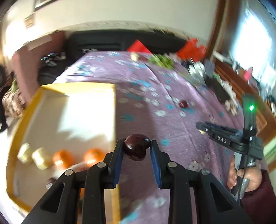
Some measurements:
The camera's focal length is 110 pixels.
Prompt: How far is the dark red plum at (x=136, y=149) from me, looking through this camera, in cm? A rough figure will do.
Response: 10 cm

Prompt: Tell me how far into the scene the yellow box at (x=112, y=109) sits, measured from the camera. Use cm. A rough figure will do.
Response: 22 cm

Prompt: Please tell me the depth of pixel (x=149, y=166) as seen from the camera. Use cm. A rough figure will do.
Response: 19 cm

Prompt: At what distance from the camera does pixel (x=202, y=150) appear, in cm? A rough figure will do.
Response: 22 cm

